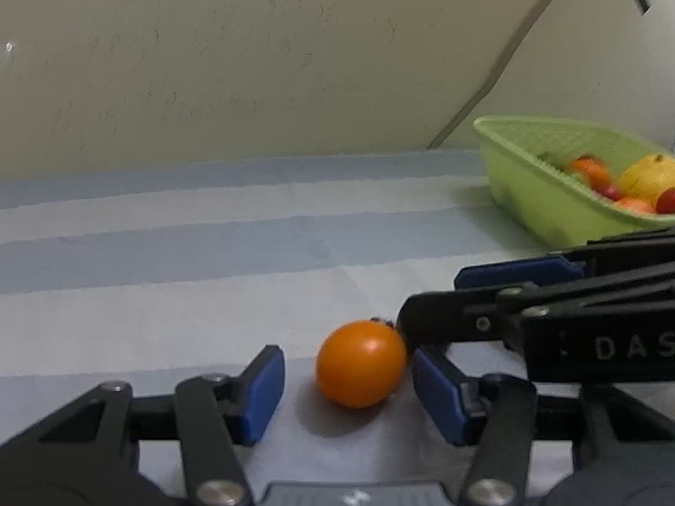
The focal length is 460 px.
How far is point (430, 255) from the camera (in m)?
0.252
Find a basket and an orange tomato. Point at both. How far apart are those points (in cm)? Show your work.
Basket: pixel (565, 213), depth ≈ 23.7 cm
Orange tomato: pixel (363, 358), depth ≈ 15.1 cm
Gap across the image ≈ 12.8 cm
Depth gap = 23.7 − 15.1 = 8.6 cm
Distance = √(gap across the image² + depth gap²) = √(12.8² + 8.6²) = 15.4 cm
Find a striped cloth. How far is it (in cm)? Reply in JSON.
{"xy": [52, 288], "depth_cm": 19.9}
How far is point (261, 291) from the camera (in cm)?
21.6
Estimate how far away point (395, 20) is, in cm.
35.9
